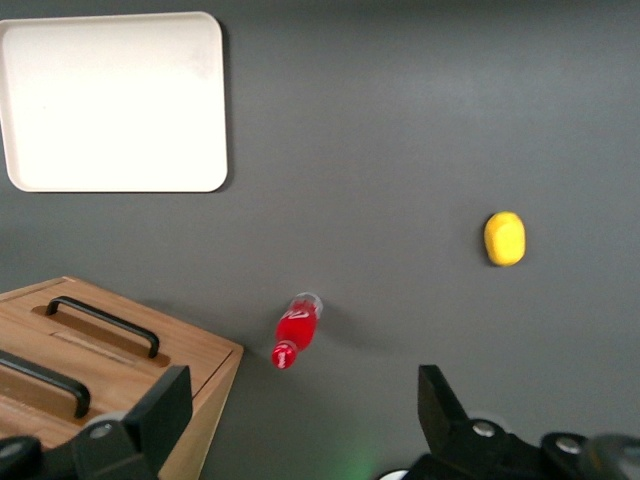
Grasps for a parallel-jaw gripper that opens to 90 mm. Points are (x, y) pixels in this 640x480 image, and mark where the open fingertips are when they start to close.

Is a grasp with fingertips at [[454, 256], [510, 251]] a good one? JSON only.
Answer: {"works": false, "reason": "finger_hits_object"}

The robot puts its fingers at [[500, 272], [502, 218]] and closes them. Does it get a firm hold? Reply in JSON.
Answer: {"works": false, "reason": "finger_hits_object"}

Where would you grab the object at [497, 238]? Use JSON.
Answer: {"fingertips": [[473, 238], [528, 236]]}

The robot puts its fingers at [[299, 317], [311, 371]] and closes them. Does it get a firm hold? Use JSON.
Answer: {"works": false, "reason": "slips"}

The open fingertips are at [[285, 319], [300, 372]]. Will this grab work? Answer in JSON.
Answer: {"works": true}

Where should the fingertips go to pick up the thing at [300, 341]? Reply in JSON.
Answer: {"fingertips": [[269, 325], [303, 369]]}

